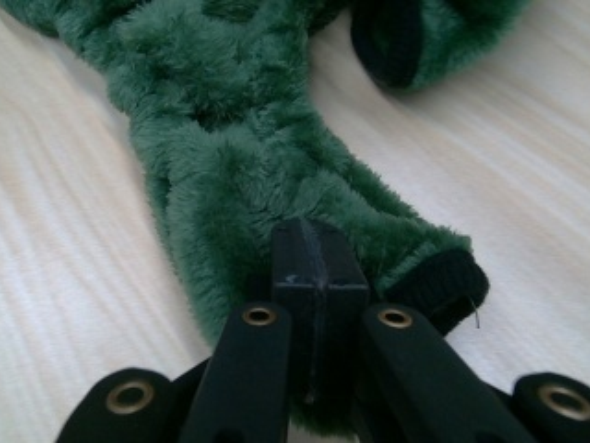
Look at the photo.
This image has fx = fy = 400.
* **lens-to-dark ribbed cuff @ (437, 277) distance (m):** 0.087
